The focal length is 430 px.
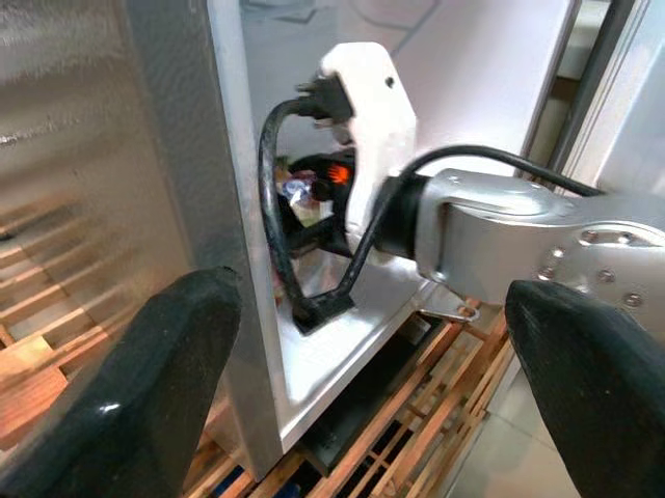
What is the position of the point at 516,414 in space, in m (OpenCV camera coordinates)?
(0.389, 0.359, 0.924)

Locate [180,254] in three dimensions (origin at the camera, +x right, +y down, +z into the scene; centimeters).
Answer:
(-4.9, 0.1, 13.1)

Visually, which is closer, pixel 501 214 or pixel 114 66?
pixel 114 66

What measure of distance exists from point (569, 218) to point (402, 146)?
0.081 metres

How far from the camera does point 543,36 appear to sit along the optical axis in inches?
14.13

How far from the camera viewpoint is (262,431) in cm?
21.7

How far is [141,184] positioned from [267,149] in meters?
0.039

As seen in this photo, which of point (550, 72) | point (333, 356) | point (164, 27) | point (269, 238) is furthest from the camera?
point (550, 72)

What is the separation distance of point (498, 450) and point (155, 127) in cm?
97.0

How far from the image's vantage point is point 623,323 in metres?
0.070

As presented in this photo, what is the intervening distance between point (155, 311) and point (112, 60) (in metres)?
0.066

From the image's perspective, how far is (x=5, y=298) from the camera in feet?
1.145

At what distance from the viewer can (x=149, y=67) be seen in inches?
3.77

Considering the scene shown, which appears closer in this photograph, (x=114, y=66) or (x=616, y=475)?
(x=616, y=475)

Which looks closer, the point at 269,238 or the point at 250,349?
the point at 269,238

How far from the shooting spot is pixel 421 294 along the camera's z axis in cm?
33.7

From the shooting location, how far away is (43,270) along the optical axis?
14.34 inches

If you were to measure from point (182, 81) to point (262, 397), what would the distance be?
14.7 cm

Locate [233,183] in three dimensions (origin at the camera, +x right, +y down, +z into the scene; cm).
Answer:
(-3.1, -2.0, 12.3)

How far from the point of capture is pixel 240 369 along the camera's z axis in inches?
6.93

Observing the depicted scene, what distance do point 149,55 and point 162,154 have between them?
2.4 cm

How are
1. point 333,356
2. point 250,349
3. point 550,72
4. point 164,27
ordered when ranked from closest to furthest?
point 164,27 < point 250,349 < point 333,356 < point 550,72

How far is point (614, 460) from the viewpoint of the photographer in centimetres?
6.5
